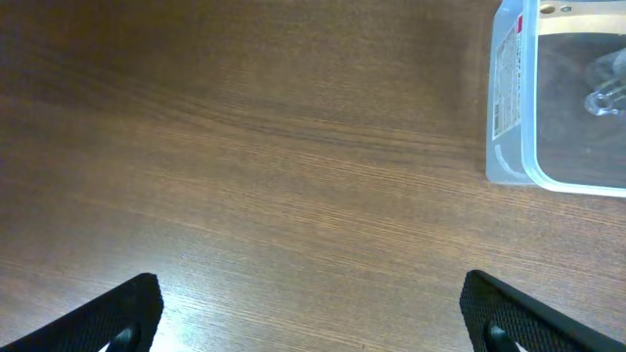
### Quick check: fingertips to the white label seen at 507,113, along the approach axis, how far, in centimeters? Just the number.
15.7

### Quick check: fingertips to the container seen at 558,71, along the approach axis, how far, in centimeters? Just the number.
22.6

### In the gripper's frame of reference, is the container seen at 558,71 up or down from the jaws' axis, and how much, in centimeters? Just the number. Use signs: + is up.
3.3

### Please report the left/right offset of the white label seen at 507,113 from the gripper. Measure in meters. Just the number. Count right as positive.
0.142

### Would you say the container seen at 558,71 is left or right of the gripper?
right

